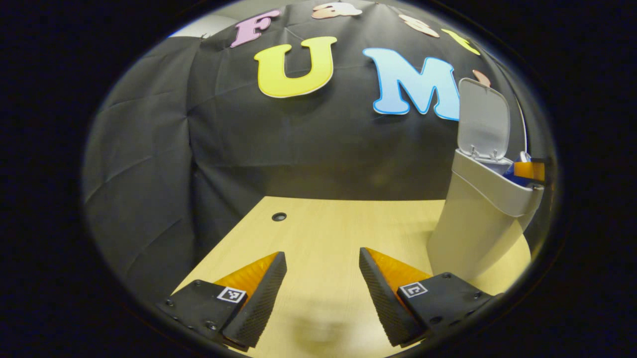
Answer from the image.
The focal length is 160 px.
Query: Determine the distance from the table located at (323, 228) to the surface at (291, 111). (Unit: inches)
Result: 18.2
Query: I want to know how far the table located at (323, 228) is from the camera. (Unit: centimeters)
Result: 48.3
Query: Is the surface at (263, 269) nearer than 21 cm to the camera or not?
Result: yes
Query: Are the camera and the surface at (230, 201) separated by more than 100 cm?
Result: no
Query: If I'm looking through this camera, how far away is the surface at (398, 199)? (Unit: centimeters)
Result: 56.3
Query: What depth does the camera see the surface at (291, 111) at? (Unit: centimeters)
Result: 50.4
